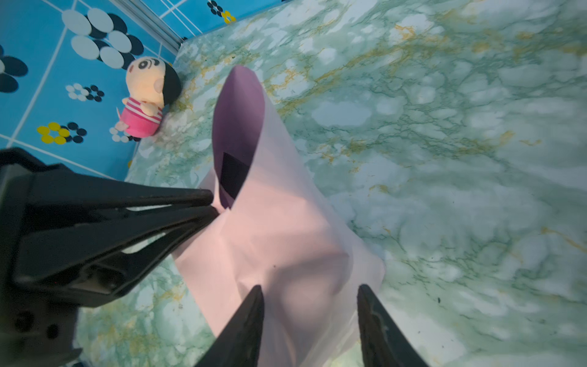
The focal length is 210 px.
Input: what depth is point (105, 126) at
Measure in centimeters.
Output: Estimated at 54.1 centimeters.
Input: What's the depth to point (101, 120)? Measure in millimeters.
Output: I'd estimate 534 millimeters.
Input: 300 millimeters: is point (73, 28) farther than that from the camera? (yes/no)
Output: yes
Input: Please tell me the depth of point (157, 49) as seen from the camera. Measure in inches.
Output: 24.1 inches from the camera.
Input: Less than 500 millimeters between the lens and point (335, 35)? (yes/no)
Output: yes
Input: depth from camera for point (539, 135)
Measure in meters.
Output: I'd estimate 0.181 meters.
